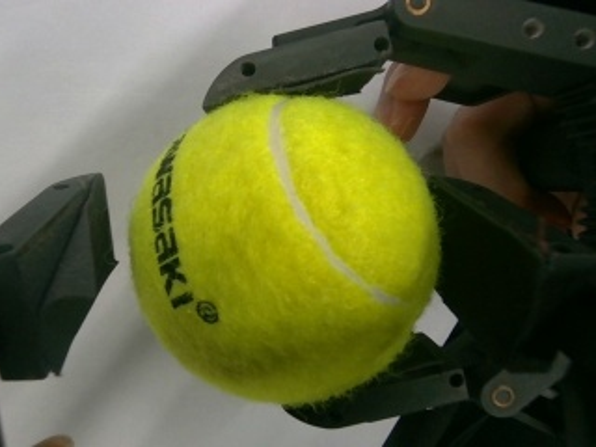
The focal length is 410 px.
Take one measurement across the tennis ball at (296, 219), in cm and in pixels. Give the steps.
Real size: about 5.8 cm
Edges: (214, 384), (352, 109)
Apparent size = sqrt((352 - 214)^2 + (384 - 109)^2) = 308 px
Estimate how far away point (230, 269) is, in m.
0.07
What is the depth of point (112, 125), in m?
0.15
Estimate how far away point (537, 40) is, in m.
0.08
